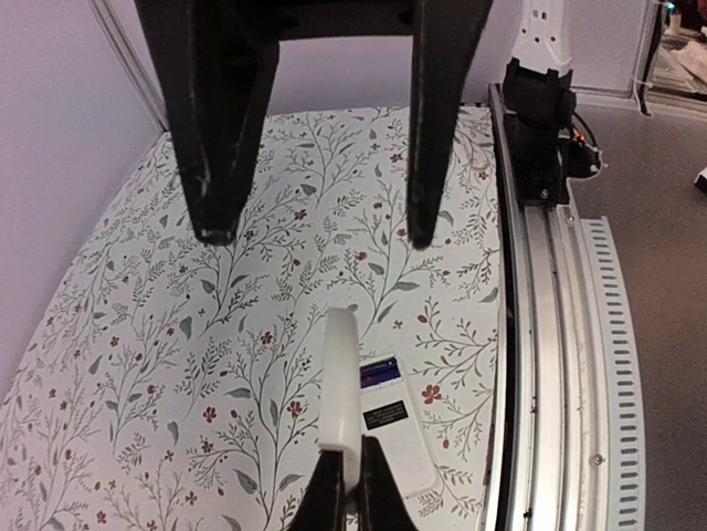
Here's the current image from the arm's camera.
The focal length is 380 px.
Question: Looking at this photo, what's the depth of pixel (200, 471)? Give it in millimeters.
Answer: ~319 mm.

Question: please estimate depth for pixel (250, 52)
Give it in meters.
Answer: ~0.096 m.

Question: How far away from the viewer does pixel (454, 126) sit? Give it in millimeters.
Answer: ~65 mm.

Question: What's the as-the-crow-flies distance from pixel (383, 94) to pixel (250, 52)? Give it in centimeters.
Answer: ~63.7 cm.

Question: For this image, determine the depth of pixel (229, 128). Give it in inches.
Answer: ~3.6 in.

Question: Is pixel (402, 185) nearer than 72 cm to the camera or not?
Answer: Yes.

